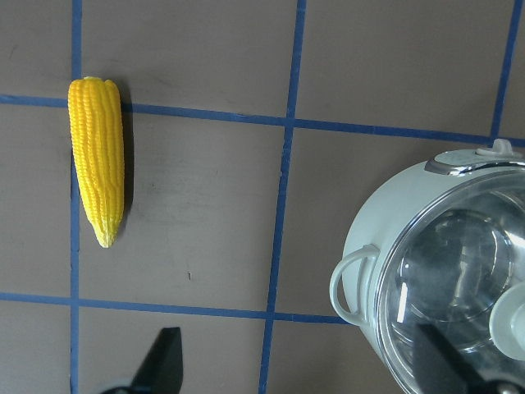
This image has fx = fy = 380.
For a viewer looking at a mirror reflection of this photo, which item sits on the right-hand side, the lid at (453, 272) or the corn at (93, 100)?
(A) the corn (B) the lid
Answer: A
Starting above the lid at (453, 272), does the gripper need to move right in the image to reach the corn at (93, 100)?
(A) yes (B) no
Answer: B
